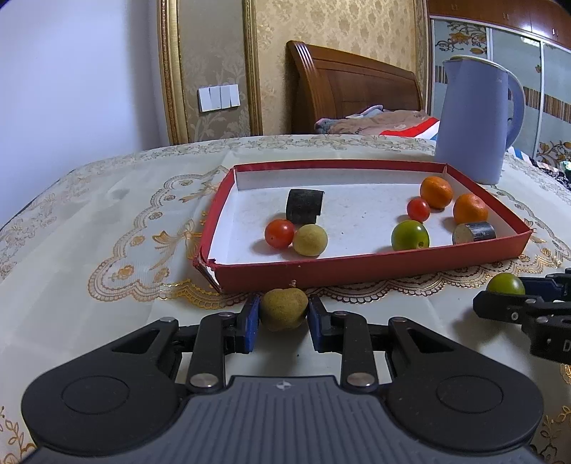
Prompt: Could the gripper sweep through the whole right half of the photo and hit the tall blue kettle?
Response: yes

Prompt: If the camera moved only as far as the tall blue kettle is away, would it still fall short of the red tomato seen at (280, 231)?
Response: no

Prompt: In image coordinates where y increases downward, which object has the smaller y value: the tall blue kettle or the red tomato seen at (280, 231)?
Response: the tall blue kettle

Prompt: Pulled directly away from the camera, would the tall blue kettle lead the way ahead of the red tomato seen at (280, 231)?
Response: yes

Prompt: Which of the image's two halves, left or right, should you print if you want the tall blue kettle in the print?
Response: right

